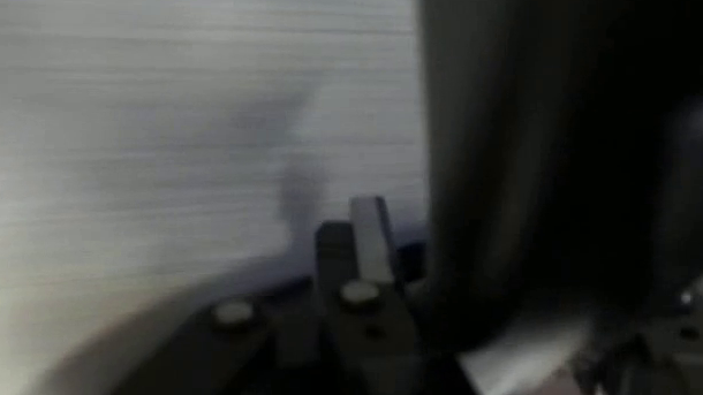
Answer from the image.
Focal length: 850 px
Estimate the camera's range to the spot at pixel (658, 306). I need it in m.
0.120 m.

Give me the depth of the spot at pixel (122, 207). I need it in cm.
19.9 cm.

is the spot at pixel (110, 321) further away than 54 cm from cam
No.

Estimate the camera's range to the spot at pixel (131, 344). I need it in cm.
26.9 cm.

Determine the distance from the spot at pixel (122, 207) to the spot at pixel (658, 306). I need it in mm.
125 mm.

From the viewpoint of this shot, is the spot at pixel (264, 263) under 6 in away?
No.

